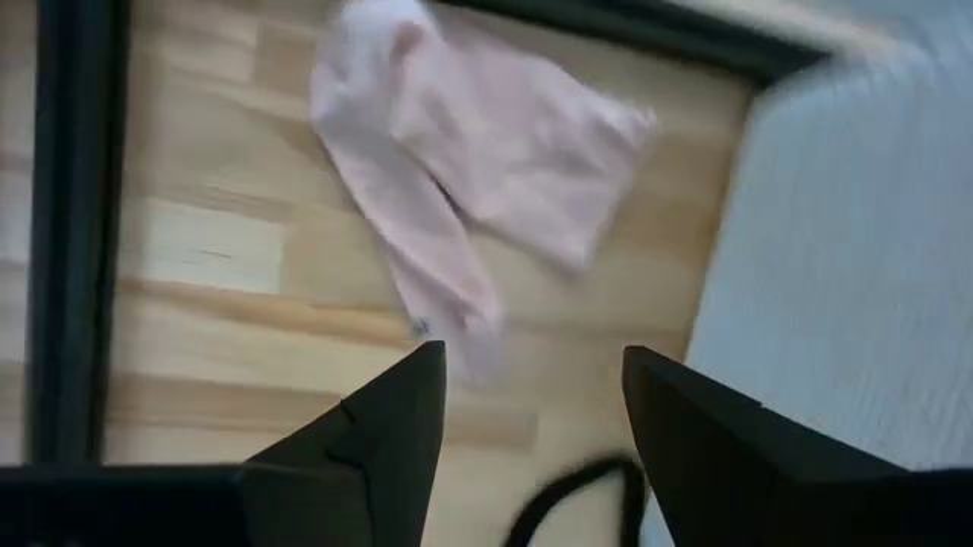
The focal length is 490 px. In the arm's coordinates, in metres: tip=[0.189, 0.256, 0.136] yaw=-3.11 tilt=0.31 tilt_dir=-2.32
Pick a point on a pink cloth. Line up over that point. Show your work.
Pink cloth: at (473, 152)
Where the gripper would land: (453, 285)
Error right in the picture ≈ 0.010 m
Error up in the picture ≈ 0.061 m
Picture right, in the arm's axes = (cos(yaw), sin(yaw)) = (cos(-3.11), sin(-3.11)) = (-1.000, -0.032)
Picture up, in the arm's axes = (-sin(yaw), cos(yaw)) = (0.032, -1.000)
Move = error right · picture right + error up · picture up = 0.010 · (-1.000, -0.032) + 0.061 · (0.032, -1.000) = (-0.008, -0.061) m
Target = tip + move = (0.189, 0.256) + (-0.008, -0.061) = (0.181, 0.195) m
Distance to move = √((-0.008)² + (-0.061)²) = 0.062 m
Already lined up (within 0.02 m)? 0.062 ≥ 0.02, so no
